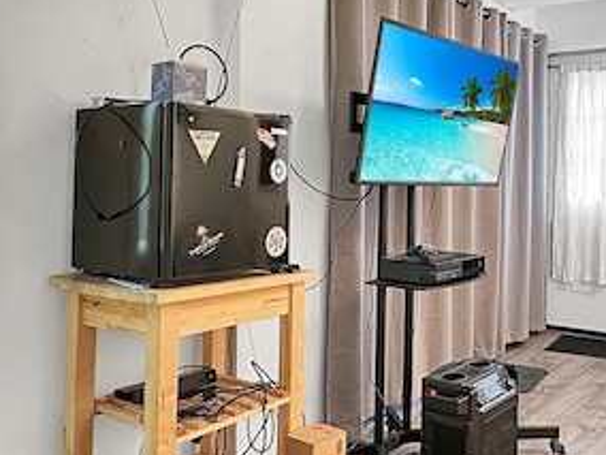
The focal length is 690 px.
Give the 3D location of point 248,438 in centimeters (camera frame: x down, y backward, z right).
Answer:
(80, -261, -19)

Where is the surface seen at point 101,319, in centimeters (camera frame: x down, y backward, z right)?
(26, -198, -52)

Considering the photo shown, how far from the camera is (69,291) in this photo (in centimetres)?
203

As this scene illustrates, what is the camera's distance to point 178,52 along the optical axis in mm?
2453

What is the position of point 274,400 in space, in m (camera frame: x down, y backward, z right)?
(0.52, -2.07, -0.08)

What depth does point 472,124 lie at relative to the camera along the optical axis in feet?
9.53

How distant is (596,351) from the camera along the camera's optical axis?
4373mm

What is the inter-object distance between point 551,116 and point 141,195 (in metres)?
4.05

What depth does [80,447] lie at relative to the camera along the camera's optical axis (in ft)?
6.65

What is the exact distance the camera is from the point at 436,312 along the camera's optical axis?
3470 millimetres

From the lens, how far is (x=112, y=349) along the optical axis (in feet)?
7.32

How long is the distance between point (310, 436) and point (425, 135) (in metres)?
1.25

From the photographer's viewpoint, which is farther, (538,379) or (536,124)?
(536,124)

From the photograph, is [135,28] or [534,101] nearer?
[135,28]

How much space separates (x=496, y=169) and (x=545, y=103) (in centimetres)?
197

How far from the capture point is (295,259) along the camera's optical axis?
2.78 meters

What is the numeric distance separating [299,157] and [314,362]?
843 mm

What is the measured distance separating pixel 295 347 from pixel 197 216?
1.70 ft

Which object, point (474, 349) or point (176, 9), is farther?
point (474, 349)

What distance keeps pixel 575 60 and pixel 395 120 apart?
10.2ft

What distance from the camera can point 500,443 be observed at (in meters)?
2.33

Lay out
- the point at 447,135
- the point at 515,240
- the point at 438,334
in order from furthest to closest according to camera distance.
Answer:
1. the point at 515,240
2. the point at 438,334
3. the point at 447,135

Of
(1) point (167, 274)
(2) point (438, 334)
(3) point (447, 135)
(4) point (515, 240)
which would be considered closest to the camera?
(1) point (167, 274)
